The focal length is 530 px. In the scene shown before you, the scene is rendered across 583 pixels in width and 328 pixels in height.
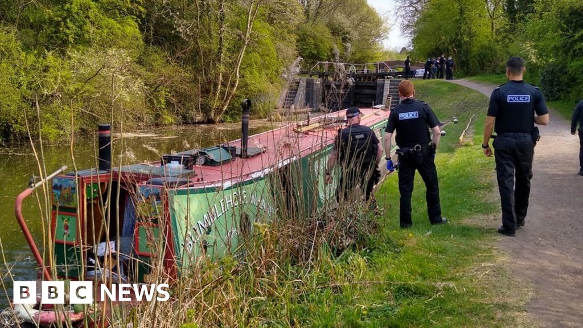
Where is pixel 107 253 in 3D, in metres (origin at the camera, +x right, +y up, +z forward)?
(-0.93, -0.45, 2.66)

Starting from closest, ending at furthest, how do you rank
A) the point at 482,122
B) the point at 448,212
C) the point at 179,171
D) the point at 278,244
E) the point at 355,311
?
the point at 355,311 → the point at 278,244 → the point at 179,171 → the point at 448,212 → the point at 482,122

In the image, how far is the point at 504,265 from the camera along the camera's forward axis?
15.0 feet

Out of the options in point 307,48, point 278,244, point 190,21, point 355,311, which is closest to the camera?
point 355,311

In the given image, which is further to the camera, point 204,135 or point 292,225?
point 204,135

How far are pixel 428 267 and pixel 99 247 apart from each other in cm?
319

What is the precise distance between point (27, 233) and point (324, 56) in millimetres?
39114

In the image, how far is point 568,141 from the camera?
41.7 ft

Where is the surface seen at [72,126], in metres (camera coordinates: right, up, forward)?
(-0.95, 0.16, 2.28)

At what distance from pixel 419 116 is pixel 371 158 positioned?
2.74 ft

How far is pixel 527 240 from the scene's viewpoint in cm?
527

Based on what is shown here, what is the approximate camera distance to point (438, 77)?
36438 mm

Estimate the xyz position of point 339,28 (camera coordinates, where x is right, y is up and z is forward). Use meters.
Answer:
(4.02, 11.34, 43.88)

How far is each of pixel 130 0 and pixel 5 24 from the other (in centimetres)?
541

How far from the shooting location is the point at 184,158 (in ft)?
21.0

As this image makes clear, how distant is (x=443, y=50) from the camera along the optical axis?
40.7m

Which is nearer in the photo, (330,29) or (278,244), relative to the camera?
(278,244)

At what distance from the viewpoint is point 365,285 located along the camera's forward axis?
433 cm

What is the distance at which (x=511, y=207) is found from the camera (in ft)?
17.6

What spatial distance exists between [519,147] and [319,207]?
6.87 feet

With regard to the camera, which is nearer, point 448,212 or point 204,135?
point 448,212

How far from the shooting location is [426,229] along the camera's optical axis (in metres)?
5.78

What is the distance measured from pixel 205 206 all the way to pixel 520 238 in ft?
10.6
